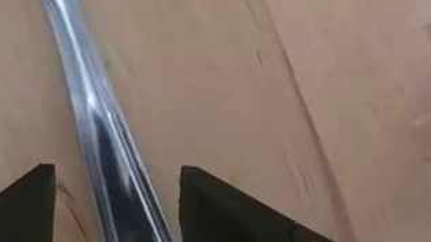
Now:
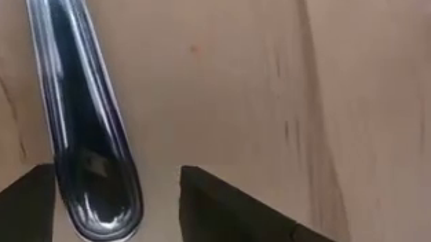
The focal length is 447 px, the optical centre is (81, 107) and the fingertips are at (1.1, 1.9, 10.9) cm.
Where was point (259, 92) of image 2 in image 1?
[294, 211]
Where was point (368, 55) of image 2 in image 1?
[376, 168]
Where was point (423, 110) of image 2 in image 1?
out of view
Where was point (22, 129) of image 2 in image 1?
out of view
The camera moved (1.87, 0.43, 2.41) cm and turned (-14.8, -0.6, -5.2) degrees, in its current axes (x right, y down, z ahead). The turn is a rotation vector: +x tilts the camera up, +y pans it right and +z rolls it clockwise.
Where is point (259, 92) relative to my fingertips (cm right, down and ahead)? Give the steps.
In image 1: (294, 211)
Lens distortion: small
With the camera's turn undone = (294, 211) rotated by (14.8, 0.6, 5.2) degrees = (288, 113)
Parallax in x = 288 − 259 = 29 px
Pixels from centre = 288 − 81 = 207 px
Depth = (focal length × move right − pixels from centre × move ahead) ÷ parallax = (447 × 1.87 − 207 × 2.41) ÷ 29 = (835.89 − 498.87) ÷ 29 = 337.02 ÷ 29 = 11.6 cm
Right of the camera = (x − centre x) × depth ÷ focal length = (259 − 81) × 11.6 ÷ 447 = 4.6 cm
Down from the camera = (y − centre y) × depth ÷ focal length = (92 − 107) × 11.6 ÷ 447 = -0.4 cm
From the fingertips = (right, down, depth) − fingertips = (4.6, -0.4, 11.6) − (1.1, 1.9, 10.9) = (3.5, -2.3, 0.7) cm
Would closing now pinch that exact spot? no
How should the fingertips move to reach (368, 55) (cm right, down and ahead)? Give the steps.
In image 1: (376, 168)
Lens distortion: small
With the camera's turn undone = (376, 168) rotated by (14.8, 0.6, 5.2) degrees = (378, 79)
Parallax in y = 79 − 55 = 24 px
Pixels from centre = 79 − 107 = -28 px
Depth = (focal length × move down − pixels from centre × move ahead) ÷ parallax = (447 × 0.43 − (-28) × 2.41) ÷ 24 = (192.21 − (-67.48)) ÷ 24 = 259.69 ÷ 24 = 10.8 cm
Right of the camera = (x − centre x) × depth ÷ focal length = (368 − 81) × 10.8 ÷ 447 = 6.9 cm
Down from the camera = (y − centre y) × depth ÷ focal length = (55 − 107) × 10.8 ÷ 447 = -1.3 cm
From the fingertips = (right, down, depth) − fingertips = (6.9, -1.3, 10.8) − (1.1, 1.9, 10.9) = (5.8, -3.2, -0.1) cm
Would closing now pinch that exact spot? no
